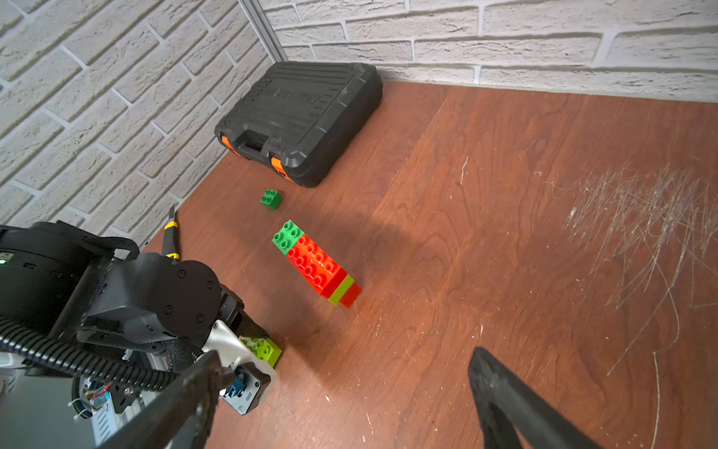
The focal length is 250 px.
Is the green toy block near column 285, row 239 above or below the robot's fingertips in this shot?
Above.
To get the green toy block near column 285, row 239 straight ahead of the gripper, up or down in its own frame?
Down.
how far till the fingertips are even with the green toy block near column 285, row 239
18.4 cm.
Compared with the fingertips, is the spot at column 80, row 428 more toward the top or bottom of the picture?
Bottom.
